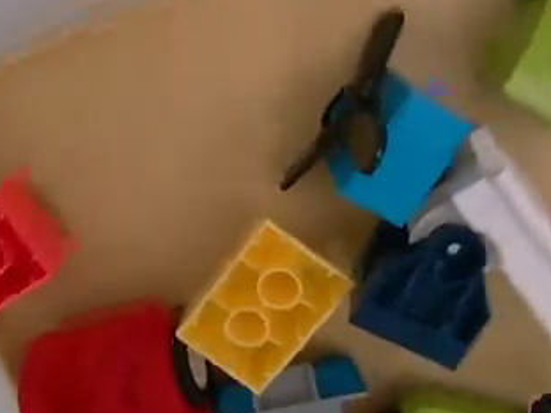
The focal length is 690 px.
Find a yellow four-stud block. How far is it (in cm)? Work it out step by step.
Position in the image: (263, 307)
Endpoints: (217, 365), (309, 250)
Apparent size = sqrt((309 - 217)^2 + (365 - 250)^2) = 147 px
True size: about 4.7 cm
Depth = focal length * true size / apparent size = 690 * 4.7 / 147 = 22.1 cm
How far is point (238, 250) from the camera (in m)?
0.211
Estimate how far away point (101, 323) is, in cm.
23.4
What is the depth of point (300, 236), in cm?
22.5
